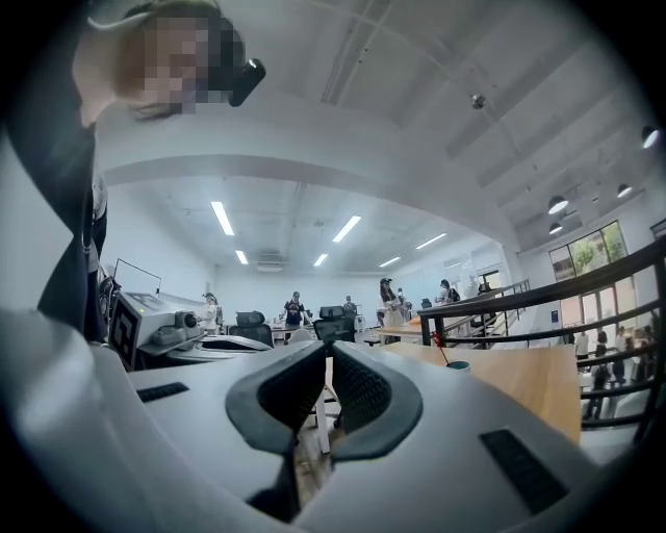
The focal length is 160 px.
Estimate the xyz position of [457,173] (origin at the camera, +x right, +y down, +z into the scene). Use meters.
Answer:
(2.713, -1.977, 2.626)

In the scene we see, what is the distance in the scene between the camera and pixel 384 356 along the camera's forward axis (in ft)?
0.278

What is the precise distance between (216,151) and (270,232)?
3709 millimetres

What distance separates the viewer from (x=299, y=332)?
2.779 meters

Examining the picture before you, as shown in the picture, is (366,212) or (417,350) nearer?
(417,350)

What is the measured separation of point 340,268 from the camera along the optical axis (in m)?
6.827

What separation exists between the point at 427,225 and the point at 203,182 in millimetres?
6387

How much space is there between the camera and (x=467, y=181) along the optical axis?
2.747m

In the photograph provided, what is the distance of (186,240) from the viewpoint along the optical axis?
12.184 feet

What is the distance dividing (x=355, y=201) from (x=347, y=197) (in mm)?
267

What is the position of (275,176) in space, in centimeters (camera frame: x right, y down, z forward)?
(-49.2, -74.2, 119.3)

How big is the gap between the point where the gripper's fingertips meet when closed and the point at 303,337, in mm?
2970

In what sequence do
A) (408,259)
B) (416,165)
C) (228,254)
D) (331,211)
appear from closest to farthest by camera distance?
(416,165) < (331,211) < (228,254) < (408,259)

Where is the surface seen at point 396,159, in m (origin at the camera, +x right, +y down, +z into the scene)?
(0.773, -1.260, 1.627)

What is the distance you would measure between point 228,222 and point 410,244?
20.067 ft

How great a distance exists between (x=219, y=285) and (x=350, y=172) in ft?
21.338

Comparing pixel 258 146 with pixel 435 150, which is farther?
pixel 435 150

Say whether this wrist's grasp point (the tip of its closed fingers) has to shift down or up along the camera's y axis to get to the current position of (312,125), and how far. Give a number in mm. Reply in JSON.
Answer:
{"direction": "up", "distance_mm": 1476}

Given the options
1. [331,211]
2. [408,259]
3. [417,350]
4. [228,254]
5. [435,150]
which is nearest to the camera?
[417,350]

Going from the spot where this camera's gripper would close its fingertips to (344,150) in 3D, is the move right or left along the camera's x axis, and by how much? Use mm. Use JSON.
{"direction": "right", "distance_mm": 121}

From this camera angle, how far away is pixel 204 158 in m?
0.872

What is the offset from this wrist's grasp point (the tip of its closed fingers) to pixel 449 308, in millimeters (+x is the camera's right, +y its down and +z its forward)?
(832, 268, 844)

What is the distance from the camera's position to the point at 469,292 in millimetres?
4276

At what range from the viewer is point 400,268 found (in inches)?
258.68

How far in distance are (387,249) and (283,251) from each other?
4113mm

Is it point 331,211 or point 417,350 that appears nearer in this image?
point 417,350

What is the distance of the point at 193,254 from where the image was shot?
4.074m
